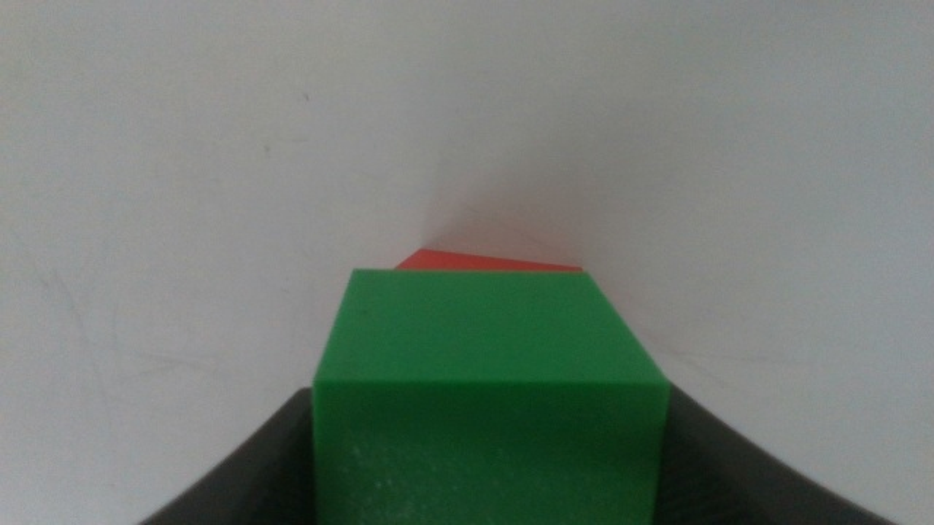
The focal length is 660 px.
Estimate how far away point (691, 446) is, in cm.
9.1
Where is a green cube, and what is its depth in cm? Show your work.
Position in the image: (491, 385)
Edge pixels: (314, 397), (667, 397)
Apparent size = 667 - 314 = 353 px
Real size: about 5.3 cm
Depth = focal length * real size / apparent size = 660 * 5.3 / 353 = 9.9 cm
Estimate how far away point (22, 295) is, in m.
0.209
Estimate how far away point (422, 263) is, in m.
0.194
